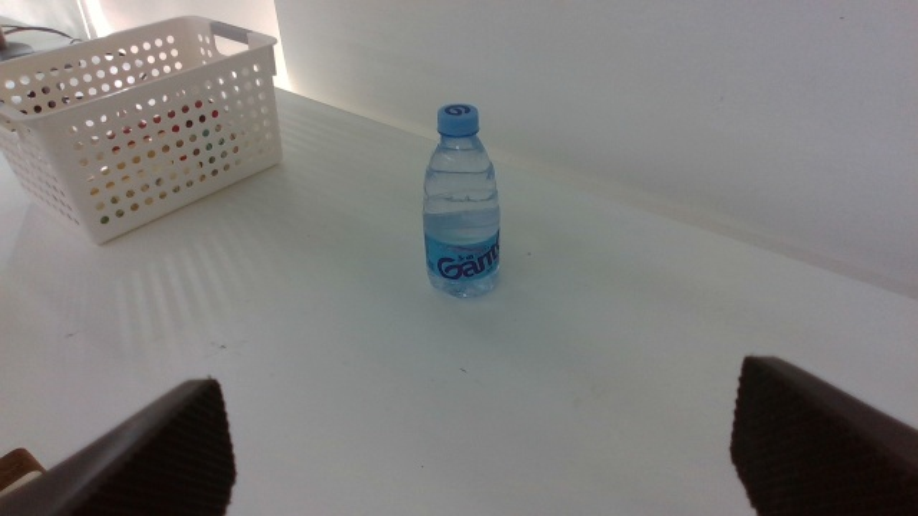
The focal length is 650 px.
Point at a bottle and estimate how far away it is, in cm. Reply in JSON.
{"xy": [461, 184], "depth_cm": 50.9}
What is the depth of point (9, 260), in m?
0.613
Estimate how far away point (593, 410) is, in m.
0.469
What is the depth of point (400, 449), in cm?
44.1
